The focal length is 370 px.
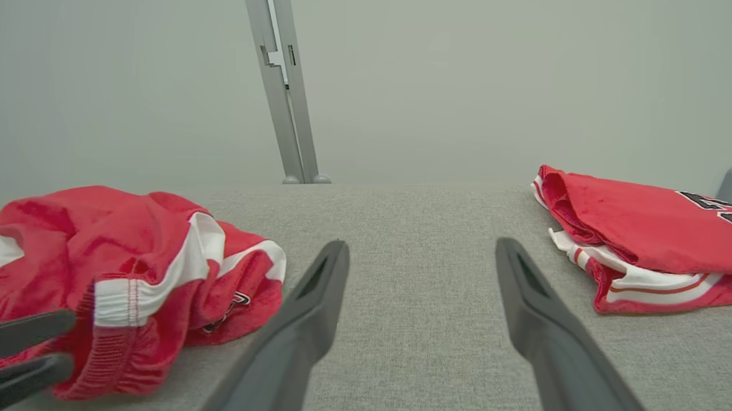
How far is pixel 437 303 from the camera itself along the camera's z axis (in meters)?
0.26

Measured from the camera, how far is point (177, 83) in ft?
2.54

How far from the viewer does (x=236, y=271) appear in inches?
9.74

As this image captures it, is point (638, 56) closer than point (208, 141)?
Yes

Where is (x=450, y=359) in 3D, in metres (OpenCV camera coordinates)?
(0.053, 0.097, 0.223)

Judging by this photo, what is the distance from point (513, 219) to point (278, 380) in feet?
1.09

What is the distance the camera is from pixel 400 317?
25.4 cm

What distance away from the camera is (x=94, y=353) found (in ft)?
0.63

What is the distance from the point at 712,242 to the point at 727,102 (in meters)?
0.65

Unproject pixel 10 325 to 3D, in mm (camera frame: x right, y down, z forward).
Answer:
(-157, 53, 170)

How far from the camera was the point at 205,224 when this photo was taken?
0.26 meters

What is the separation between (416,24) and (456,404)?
0.65 m

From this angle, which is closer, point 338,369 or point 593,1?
point 338,369

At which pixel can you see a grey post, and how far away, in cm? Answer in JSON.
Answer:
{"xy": [274, 73], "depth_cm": 74.2}

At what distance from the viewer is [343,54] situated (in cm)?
71.2

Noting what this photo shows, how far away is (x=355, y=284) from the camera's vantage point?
28.9 centimetres

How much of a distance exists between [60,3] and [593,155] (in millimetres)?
1082

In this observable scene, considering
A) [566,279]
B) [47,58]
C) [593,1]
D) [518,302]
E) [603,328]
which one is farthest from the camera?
[47,58]

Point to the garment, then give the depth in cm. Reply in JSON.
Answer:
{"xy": [119, 274], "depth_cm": 19.6}
